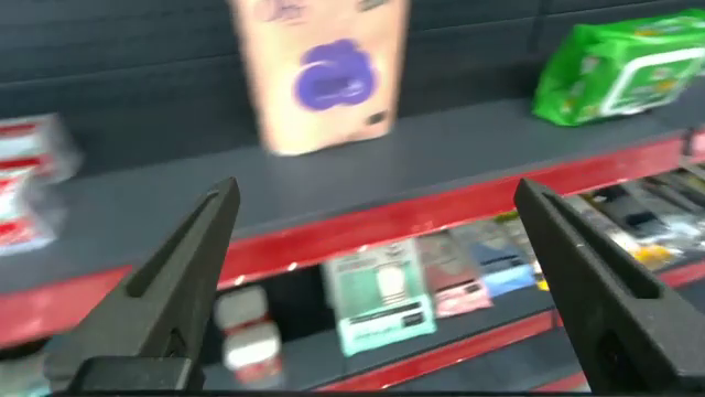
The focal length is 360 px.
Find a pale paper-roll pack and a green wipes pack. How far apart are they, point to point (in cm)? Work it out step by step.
Pale paper-roll pack: pixel (322, 45), depth ≈ 34.4 cm
Green wipes pack: pixel (622, 66), depth ≈ 38.9 cm
Gap in the image plane ≈ 32.2 cm
Depth gap = 38.9 − 34.4 = 4.5 cm
Distance = √(gap in the image plane² + depth gap²) = √(32.2² + 4.5²) = 32.5 cm
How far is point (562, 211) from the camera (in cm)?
10.9
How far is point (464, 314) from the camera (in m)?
0.707
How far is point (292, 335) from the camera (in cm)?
68.3
